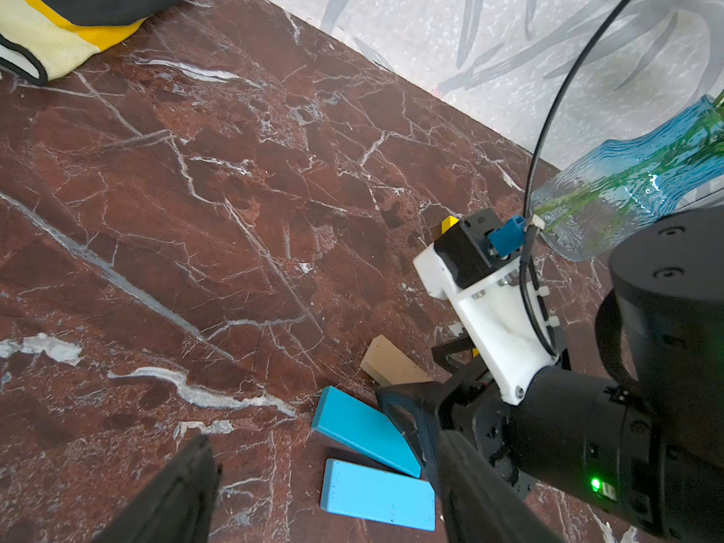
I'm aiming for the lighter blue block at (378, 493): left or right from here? Right, I think.
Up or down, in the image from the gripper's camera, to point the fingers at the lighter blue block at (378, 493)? Down, in the image.
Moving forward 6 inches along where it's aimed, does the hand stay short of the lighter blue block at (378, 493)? no
